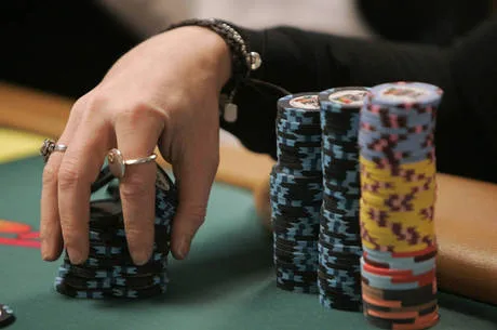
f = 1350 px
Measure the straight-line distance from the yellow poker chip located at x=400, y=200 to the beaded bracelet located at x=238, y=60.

Best guess: 22.6 cm.

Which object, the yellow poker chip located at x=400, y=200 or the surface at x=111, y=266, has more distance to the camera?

The more distant is the surface at x=111, y=266.

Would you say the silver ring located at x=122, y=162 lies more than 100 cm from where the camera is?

No.

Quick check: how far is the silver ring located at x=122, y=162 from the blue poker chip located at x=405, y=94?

Estimated: 17.8 cm.

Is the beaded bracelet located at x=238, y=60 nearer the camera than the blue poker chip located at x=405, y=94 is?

No.

